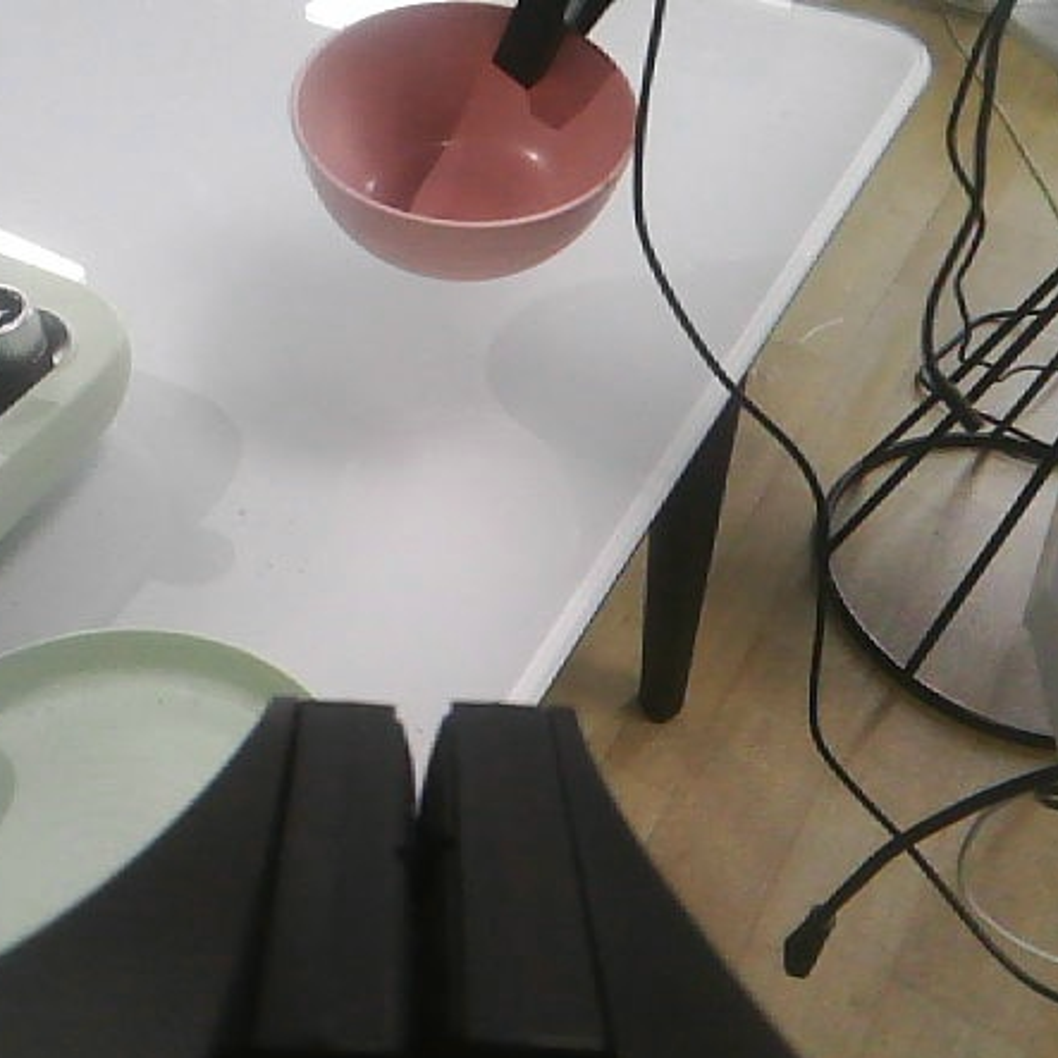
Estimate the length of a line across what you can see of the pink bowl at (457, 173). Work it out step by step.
Physical size: about 12.9 cm
Edge pixels: (297, 140), (631, 140)
Size in pixels = 631 - 297 = 334 px
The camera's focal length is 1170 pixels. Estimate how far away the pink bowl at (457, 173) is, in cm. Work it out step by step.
Depth = focal length * physical size / size in pixels = 1170 * 12.9 / 334 = 45.2 cm
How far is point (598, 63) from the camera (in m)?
0.46
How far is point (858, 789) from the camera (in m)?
1.30
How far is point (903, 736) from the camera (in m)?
1.35
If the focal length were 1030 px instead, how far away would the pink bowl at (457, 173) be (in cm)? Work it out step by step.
Depth = focal length * physical size / size in pixels = 1030 * 12.9 / 334 = 39.8 cm
